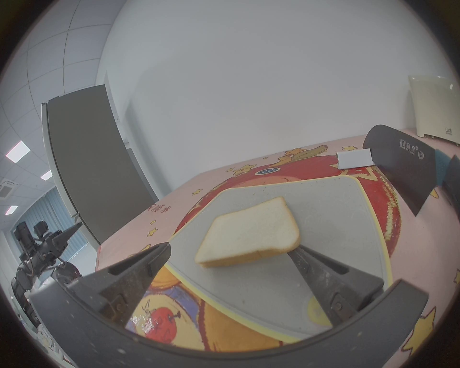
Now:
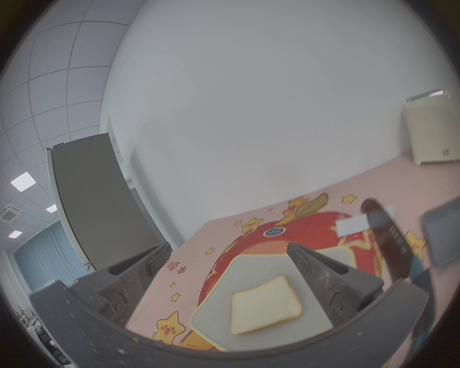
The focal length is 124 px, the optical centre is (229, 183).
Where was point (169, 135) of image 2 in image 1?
[229, 78]
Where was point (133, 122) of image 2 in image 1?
[184, 82]
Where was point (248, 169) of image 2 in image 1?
[330, 94]
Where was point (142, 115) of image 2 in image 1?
[194, 71]
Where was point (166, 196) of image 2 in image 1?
[232, 150]
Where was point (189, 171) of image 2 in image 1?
[259, 110]
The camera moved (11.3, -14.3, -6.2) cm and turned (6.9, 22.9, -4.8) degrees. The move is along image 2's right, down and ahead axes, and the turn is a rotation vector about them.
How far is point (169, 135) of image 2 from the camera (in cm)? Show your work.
Same point in image 1: (229, 78)
Lens distortion: too large to triangulate
Depth by eye ≈ 43.1 cm
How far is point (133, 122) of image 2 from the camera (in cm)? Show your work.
Same point in image 1: (184, 82)
Lens distortion: too large to triangulate
Depth by eye ≈ 44.7 cm
